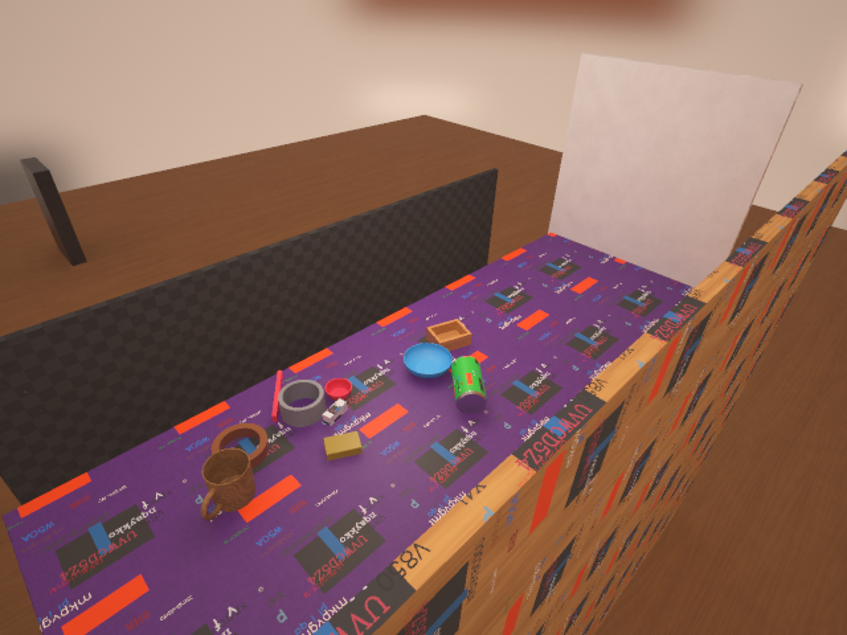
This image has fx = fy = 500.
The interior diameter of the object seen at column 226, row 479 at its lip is 0.074 metres.
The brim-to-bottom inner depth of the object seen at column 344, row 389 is 0.020 metres.
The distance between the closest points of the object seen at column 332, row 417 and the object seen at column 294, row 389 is 0.011 metres.
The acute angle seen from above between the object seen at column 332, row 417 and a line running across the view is 59 deg.
